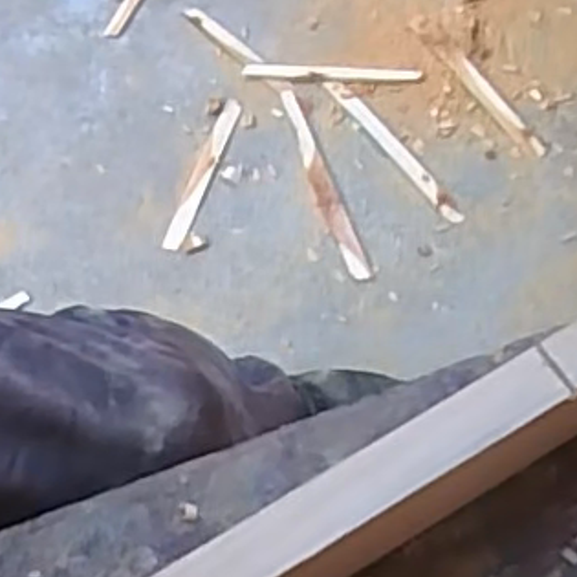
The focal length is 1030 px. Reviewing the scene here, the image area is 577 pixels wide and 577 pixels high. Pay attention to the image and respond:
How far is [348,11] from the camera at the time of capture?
1.355m

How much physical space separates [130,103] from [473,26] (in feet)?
1.482

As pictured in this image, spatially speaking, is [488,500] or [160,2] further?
[160,2]

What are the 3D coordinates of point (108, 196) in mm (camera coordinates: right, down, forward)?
(-209, -106, 1188)

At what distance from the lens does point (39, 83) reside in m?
1.288

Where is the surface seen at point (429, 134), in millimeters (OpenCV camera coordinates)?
(169, -186, 1246)

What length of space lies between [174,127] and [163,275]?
0.209 metres

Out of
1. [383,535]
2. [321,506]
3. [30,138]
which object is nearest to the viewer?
[321,506]

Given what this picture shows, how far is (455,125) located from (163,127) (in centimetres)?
35.1

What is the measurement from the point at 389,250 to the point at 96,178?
350mm

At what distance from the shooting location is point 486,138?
1.241m

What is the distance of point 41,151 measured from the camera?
1.205 m

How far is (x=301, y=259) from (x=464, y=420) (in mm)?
813

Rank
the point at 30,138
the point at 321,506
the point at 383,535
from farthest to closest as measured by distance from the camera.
the point at 30,138 → the point at 383,535 → the point at 321,506

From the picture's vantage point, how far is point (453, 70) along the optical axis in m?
1.285

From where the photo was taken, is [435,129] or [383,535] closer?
[383,535]

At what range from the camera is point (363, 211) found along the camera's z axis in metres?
1.193

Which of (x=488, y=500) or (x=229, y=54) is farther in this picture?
(x=229, y=54)

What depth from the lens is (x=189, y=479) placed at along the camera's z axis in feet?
1.588

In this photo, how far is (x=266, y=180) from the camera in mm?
1205

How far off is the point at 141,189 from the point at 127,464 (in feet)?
2.369

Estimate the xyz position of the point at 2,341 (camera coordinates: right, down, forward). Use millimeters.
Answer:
(-137, 26, 492)

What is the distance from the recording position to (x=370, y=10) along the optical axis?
1354mm
